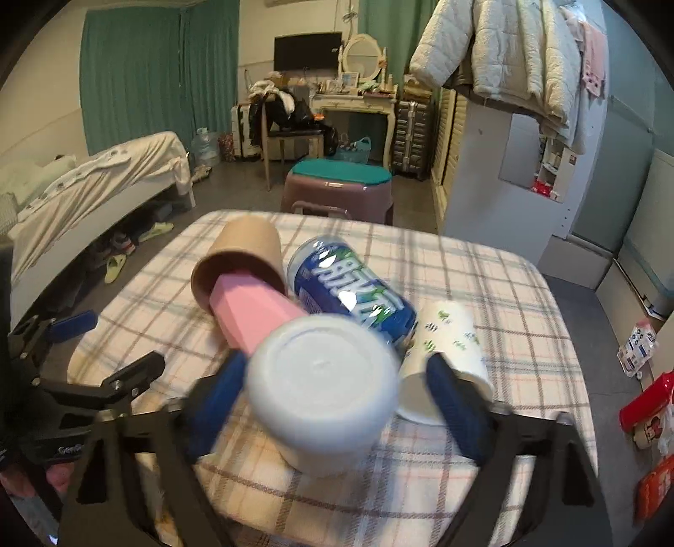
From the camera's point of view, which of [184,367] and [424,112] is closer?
[184,367]

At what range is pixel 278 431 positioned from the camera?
0.282 ft

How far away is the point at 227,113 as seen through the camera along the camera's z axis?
2.577 meters

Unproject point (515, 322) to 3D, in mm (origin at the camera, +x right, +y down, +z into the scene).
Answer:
(208, 46, 250)

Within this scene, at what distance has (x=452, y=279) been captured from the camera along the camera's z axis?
0.305 metres

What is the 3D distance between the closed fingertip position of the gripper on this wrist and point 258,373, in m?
0.045

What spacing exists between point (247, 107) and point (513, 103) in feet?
7.851

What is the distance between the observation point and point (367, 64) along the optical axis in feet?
5.956

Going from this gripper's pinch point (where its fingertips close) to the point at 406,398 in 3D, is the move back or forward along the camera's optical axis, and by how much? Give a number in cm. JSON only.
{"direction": "forward", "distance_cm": 3.2}

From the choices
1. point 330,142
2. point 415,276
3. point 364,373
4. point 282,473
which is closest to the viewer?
point 364,373

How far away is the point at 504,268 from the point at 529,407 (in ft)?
0.718

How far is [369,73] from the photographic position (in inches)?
73.65

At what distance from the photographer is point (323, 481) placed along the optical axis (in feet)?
0.459

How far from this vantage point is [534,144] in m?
0.919

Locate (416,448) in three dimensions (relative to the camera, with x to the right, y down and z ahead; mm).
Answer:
(59, 123, 158)

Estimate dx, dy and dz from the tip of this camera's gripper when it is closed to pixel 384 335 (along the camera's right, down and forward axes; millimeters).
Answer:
(33, 1, 53)

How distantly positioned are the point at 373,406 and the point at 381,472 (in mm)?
102

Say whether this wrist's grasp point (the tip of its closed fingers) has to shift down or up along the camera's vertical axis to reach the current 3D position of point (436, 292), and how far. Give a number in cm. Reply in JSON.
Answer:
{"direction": "up", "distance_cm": 2.5}

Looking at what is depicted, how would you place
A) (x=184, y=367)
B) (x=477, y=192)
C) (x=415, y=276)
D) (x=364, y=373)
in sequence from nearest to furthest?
(x=364, y=373) → (x=184, y=367) → (x=415, y=276) → (x=477, y=192)

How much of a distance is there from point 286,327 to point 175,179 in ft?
5.813

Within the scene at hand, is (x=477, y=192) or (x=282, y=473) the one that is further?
(x=477, y=192)

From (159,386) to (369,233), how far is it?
1.088ft

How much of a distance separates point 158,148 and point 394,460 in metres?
1.769

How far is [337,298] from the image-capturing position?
19.2 centimetres

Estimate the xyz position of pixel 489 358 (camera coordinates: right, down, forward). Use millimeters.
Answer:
(150, 74, 216)

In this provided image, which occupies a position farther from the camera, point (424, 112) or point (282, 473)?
point (424, 112)

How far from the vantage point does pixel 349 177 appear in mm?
714
